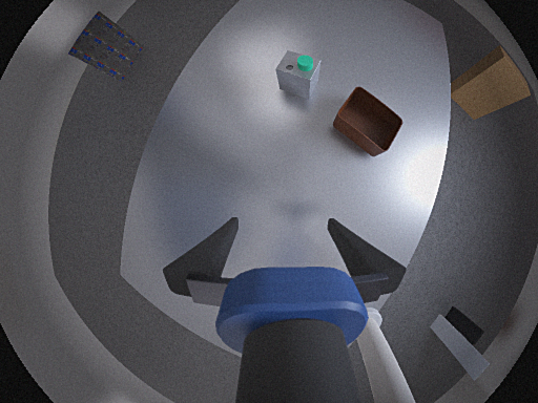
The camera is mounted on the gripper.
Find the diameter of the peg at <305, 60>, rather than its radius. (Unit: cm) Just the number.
3
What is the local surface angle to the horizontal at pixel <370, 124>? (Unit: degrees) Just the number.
0
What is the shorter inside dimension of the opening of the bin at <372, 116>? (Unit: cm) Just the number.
9
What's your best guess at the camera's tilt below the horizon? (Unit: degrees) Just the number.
81
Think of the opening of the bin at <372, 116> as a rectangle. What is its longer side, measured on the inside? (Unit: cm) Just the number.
11
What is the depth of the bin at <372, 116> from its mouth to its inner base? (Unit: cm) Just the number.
5
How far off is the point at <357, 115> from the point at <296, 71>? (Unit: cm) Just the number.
16
